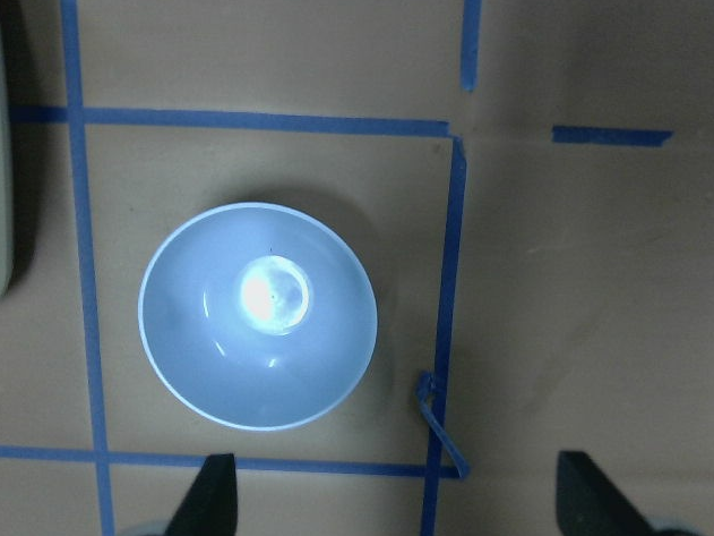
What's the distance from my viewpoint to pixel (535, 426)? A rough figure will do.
0.37 metres
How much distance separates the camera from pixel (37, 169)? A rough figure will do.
0.33 metres
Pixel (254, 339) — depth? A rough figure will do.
0.35 metres
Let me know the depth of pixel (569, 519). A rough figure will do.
0.14 metres
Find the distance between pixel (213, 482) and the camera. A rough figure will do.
0.13 metres
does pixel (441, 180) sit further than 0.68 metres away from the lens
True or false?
false
